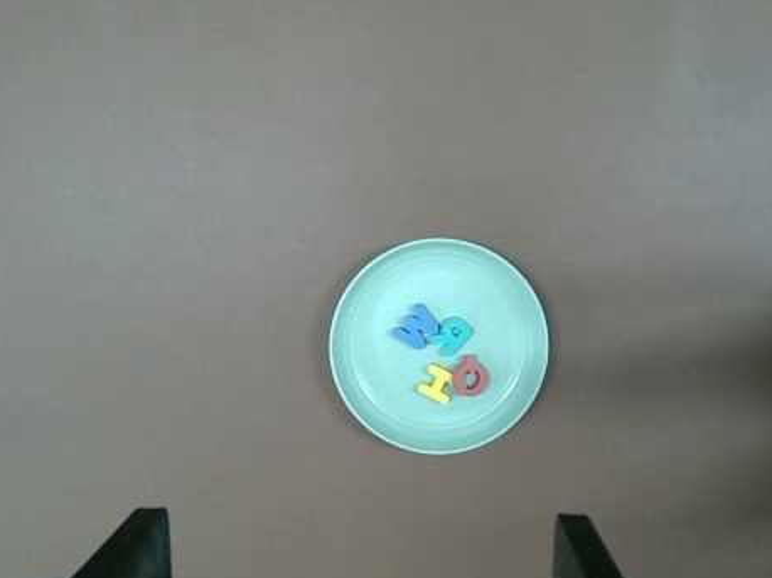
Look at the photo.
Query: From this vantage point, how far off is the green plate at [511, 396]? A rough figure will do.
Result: 0.61 metres
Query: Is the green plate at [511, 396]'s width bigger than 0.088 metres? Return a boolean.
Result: true
